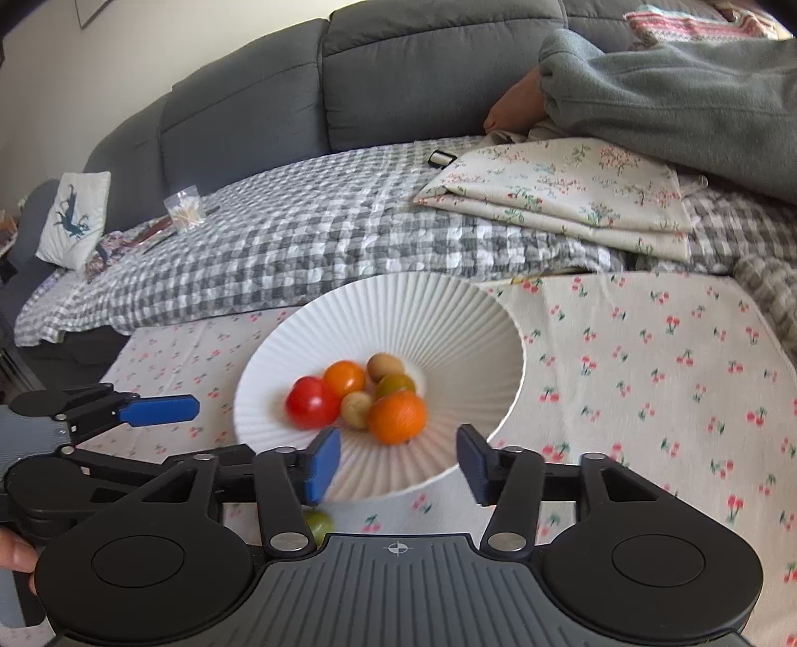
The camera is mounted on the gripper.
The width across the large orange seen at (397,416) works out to 1.5 inches.
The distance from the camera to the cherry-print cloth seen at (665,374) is 8.8 inches.
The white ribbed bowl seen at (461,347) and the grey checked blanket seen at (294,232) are 10.8 inches apart.
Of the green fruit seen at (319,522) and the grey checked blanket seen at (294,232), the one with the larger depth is the grey checked blanket.
